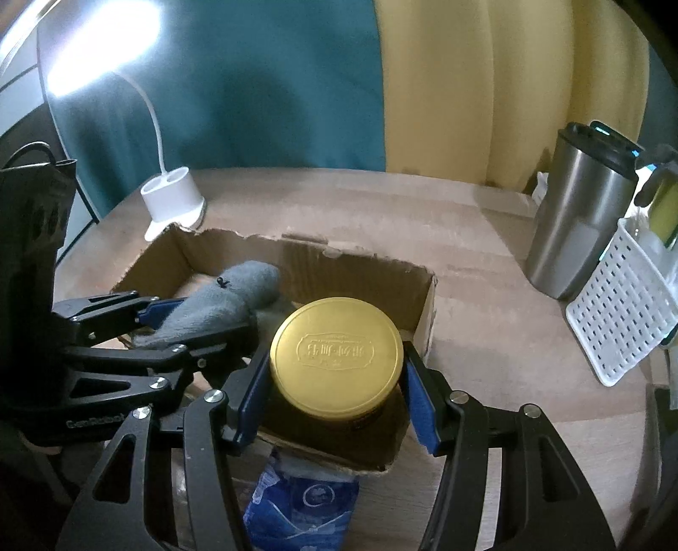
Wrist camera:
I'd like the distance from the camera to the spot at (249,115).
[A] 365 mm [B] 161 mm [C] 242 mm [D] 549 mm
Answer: A
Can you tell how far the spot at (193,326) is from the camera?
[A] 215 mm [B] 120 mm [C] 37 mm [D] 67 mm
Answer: B
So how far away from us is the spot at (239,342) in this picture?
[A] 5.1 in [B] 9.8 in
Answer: A
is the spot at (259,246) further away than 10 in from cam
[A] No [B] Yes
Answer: A
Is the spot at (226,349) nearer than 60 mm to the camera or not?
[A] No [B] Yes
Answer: A
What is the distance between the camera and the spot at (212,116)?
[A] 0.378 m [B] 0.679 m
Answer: A
